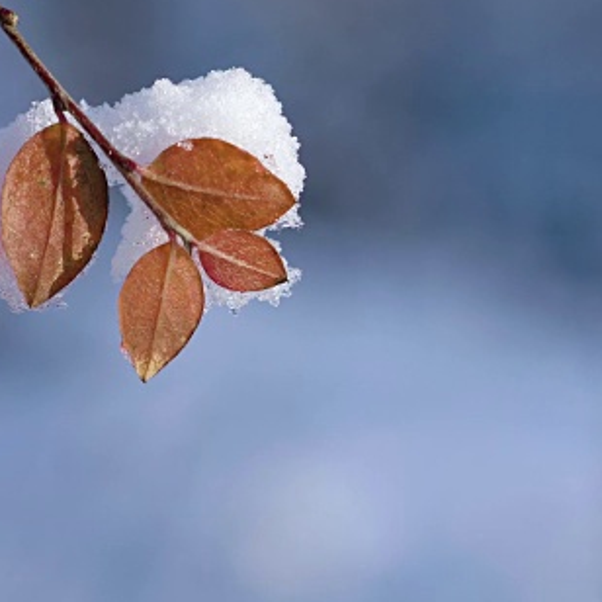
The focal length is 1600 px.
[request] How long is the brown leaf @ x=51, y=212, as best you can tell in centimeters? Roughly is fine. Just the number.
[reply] 2
